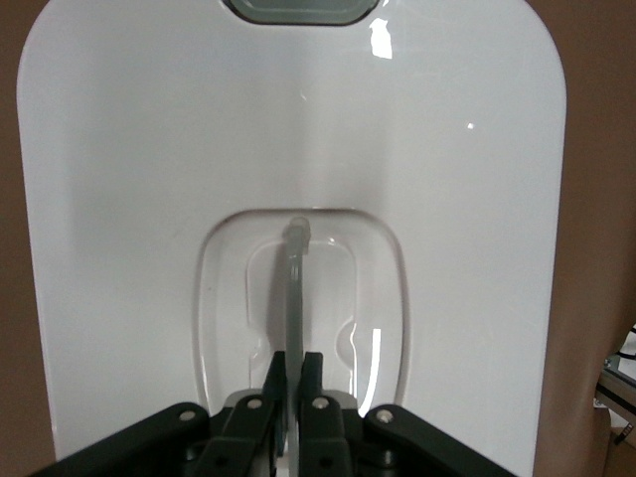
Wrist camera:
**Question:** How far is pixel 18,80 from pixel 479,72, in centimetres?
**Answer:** 18.2 cm

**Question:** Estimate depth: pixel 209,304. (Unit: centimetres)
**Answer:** 16.7 cm

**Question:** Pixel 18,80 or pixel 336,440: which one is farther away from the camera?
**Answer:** pixel 18,80

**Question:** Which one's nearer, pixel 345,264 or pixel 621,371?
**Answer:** pixel 345,264

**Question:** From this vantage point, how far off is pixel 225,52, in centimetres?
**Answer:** 14.9 cm

